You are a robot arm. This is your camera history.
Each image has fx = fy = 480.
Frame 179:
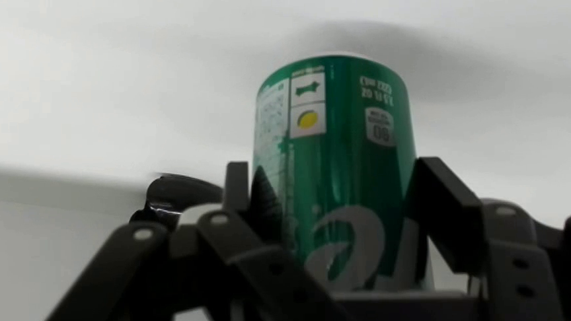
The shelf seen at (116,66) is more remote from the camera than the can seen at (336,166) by 0.102 m.
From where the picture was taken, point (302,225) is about 0.139 m away.
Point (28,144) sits 0.335 m from the camera.
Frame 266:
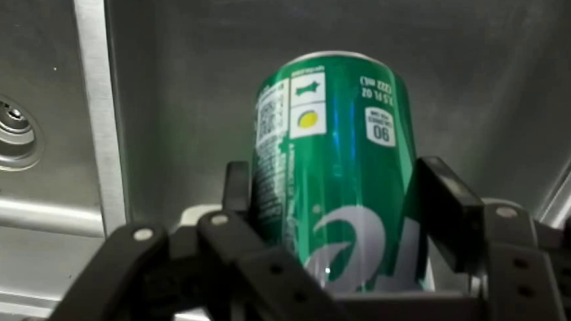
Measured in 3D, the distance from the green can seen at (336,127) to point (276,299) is 0.072 m.
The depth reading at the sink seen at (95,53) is 0.338 m.
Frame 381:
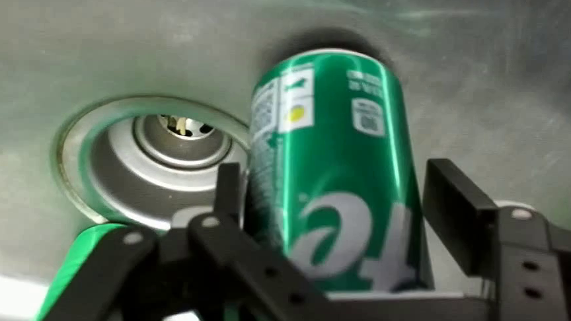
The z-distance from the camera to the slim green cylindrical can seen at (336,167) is 0.143 m.
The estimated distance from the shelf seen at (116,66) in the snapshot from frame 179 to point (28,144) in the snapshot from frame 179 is 0.136 m.
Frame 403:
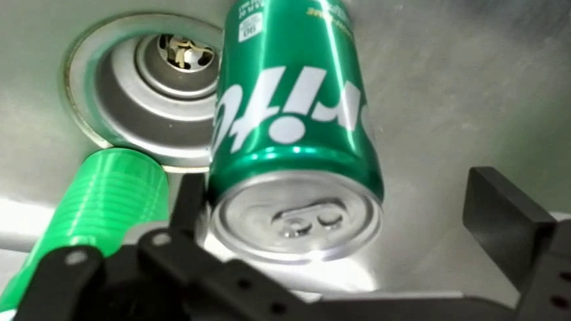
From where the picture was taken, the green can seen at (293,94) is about 0.150 m away.
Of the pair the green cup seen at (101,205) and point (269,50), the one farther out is the green cup seen at (101,205).
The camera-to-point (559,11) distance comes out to 0.206 m.
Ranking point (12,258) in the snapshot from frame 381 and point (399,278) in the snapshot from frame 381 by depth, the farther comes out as point (12,258) in the snapshot from frame 381.
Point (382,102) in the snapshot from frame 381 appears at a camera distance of 0.159 m.
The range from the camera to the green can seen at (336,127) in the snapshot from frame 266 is 0.147 m.
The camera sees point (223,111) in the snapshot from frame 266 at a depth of 0.512 m.
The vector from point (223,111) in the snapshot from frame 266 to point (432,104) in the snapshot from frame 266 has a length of 0.215 m.
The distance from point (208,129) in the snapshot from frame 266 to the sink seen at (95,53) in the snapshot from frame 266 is 0.202 m.
